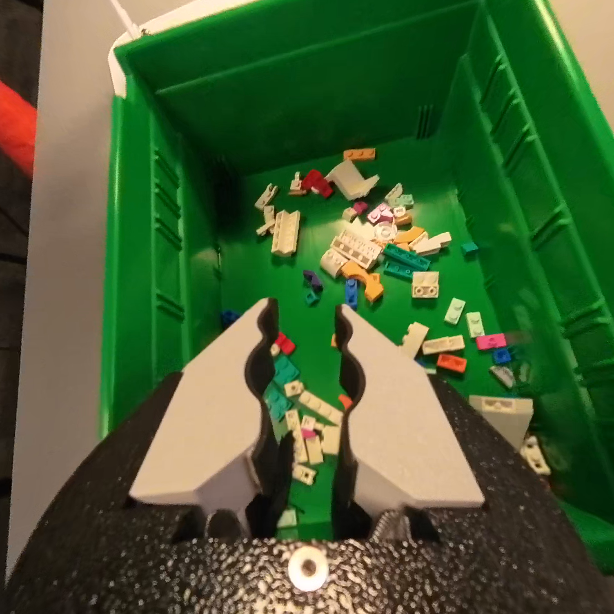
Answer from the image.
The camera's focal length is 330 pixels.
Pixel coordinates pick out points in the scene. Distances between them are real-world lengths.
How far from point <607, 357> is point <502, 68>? Roughly 15.2 centimeters.
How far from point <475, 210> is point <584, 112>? Roughly 8.6 centimeters.
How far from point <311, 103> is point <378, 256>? Roughly 11.3 centimeters.
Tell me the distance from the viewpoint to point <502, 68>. I'd estimate 18.5 centimeters.
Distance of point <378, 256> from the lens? Somewhere near 23.7 centimeters.
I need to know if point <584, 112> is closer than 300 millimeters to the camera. yes
